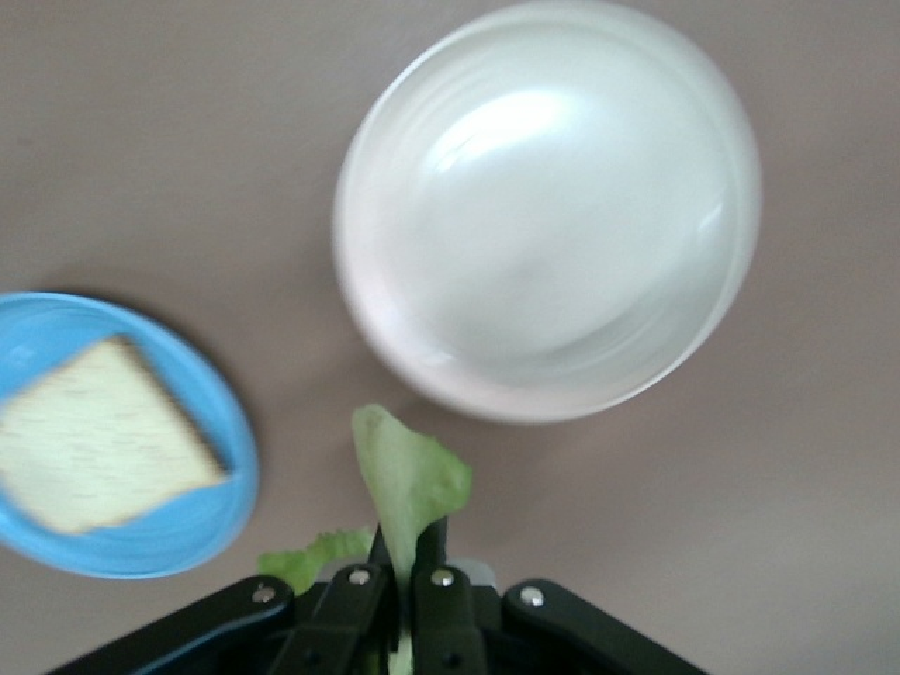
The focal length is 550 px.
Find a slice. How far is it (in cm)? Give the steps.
Position in the image: (101, 446)
Edges: (46, 376), (136, 515)
Size in pixels = √((136 - 46)² + (515 - 376)²) = 166 px
Real size ≈ 10.0 cm
Depth = focal length · real size / size in pixels = 550 · 10.0 / 166 = 33.1 cm
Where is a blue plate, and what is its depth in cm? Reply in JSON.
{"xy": [45, 326], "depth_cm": 30.5}
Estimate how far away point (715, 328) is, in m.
0.28
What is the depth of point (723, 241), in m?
0.27
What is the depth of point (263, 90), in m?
0.27
